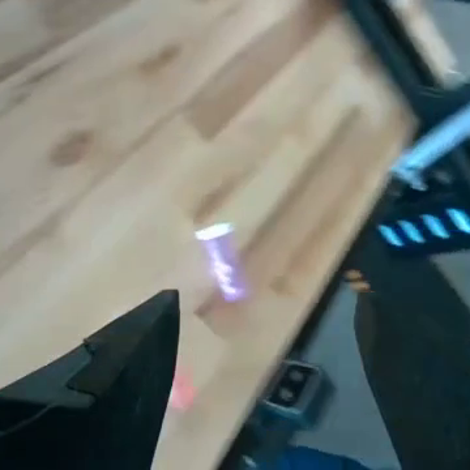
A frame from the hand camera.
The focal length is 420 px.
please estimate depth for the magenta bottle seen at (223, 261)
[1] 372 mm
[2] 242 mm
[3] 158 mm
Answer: [1] 372 mm
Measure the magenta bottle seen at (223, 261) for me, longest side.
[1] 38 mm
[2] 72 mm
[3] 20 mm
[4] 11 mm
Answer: [2] 72 mm
